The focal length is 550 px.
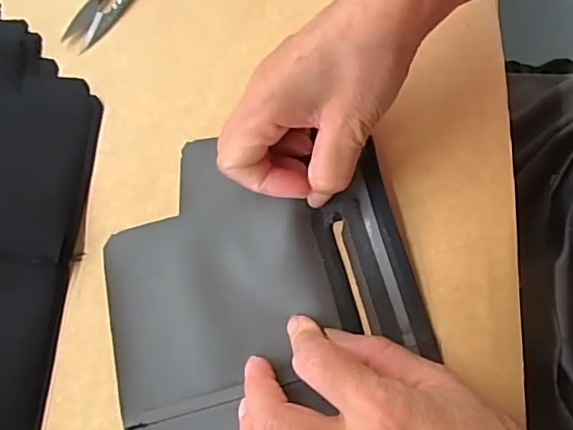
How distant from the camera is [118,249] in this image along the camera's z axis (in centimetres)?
32.2

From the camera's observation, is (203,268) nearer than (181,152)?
Yes

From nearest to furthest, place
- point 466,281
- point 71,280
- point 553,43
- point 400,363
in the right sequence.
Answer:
point 400,363, point 466,281, point 71,280, point 553,43

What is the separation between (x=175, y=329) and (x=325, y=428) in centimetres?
10.3

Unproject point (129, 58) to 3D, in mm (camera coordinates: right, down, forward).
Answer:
(-102, -102, 364)

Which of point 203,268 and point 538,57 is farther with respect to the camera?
point 538,57

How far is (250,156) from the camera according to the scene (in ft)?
0.936

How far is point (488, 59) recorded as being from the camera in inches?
13.01

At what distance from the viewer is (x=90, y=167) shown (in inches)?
13.57

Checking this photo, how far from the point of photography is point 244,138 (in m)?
0.280

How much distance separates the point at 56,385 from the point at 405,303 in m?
0.189

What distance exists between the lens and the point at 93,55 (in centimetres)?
36.7

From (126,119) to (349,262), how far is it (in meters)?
0.166

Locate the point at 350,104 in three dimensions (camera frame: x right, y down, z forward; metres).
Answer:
(0.031, -0.054, 0.265)

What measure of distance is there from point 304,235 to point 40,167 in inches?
6.37

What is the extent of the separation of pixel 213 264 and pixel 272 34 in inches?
6.05

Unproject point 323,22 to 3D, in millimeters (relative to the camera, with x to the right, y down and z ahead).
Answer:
(18, -93, 260)

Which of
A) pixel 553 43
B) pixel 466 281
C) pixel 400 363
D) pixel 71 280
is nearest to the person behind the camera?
pixel 400 363

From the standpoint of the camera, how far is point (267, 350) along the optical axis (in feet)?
0.965

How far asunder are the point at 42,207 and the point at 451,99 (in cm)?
24.8

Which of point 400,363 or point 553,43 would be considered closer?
point 400,363

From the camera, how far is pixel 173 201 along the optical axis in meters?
0.329

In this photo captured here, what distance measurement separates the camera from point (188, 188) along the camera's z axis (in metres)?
0.331
